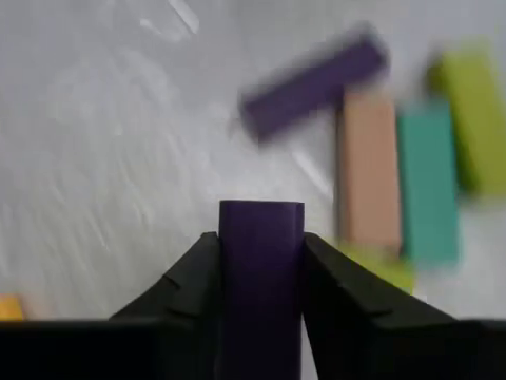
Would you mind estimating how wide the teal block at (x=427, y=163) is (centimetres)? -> 2.4
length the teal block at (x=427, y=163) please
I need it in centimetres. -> 7.4
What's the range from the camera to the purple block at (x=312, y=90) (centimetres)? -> 16.8
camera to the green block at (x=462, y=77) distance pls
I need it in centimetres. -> 16.3
